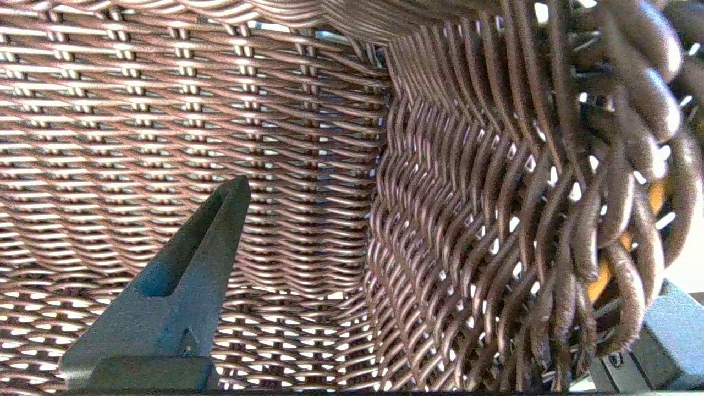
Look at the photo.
Relative to the camera, pixel <177, 371> sits at a depth of 6 centimeters.
Along the camera's viewing axis, pixel <199, 367> is 6 centimeters out.
The estimated distance from pixel <171, 307> to pixel <199, 367> is 2 centimeters.
The range from the camera to pixel <171, 307> is 7 centimeters.
Seen from the camera, pixel <655, 359> lies at a depth of 7 centimeters.
Pixel <177, 371> lies at a distance from pixel <655, 359> of about 9 centimeters.
